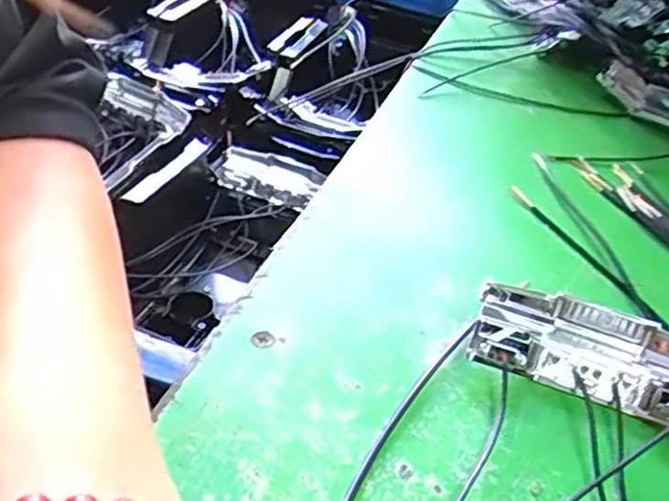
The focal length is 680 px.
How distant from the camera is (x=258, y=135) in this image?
0.586 meters

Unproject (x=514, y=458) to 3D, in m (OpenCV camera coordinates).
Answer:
(0.064, 0.074, 0.238)

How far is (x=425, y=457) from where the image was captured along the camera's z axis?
0.236 metres

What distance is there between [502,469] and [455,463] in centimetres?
1.7

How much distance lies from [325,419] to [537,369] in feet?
0.287

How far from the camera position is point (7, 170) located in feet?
0.689

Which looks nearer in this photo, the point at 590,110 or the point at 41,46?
the point at 41,46

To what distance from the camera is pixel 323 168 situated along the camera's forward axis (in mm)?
563

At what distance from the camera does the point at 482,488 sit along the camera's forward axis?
0.228m

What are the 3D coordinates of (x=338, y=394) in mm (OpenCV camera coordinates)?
(1, 54, 255)

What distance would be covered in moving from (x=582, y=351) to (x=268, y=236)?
0.331 meters

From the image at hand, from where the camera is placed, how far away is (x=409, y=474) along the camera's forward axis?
0.230 metres

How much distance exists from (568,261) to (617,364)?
0.079m

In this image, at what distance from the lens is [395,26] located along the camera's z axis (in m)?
0.749

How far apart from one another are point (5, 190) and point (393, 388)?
0.149 meters

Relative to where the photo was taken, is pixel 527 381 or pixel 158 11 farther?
pixel 158 11

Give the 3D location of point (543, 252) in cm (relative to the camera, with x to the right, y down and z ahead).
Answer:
(10.6, 0.1, 34.0)

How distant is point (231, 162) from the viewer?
1.871 ft

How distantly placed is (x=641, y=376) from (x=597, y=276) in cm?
7.4

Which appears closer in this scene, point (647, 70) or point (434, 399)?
point (434, 399)

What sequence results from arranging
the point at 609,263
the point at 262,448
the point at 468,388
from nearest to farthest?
1. the point at 262,448
2. the point at 468,388
3. the point at 609,263

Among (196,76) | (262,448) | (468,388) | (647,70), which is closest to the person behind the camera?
(262,448)

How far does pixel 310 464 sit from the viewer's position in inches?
9.08
